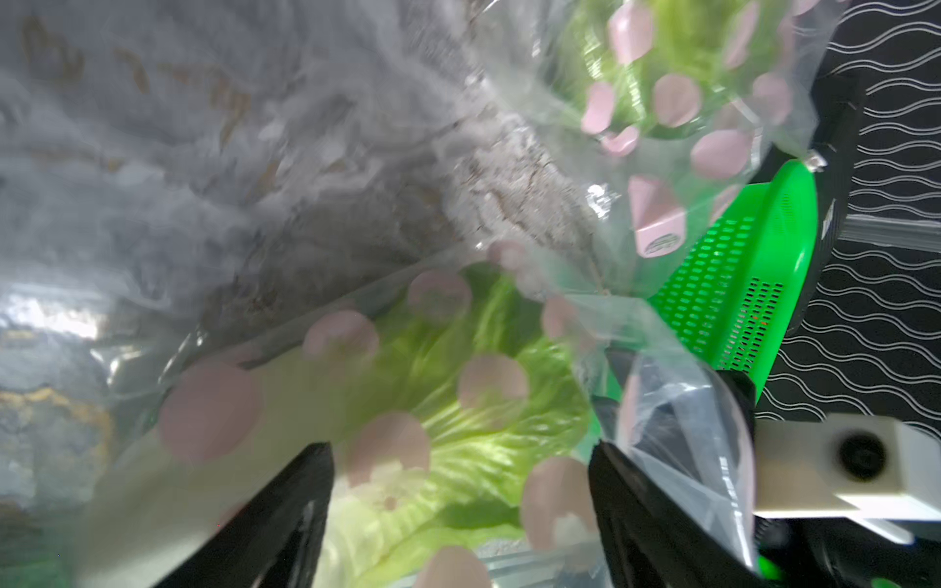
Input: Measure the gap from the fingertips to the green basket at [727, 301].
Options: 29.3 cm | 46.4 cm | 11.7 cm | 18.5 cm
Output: 29.3 cm
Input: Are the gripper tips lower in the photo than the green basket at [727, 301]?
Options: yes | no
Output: yes
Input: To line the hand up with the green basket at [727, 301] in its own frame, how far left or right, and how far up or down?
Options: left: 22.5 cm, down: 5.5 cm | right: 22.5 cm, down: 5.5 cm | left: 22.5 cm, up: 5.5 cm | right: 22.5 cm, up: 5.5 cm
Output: right: 22.5 cm, down: 5.5 cm
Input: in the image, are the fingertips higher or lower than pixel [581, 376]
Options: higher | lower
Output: lower
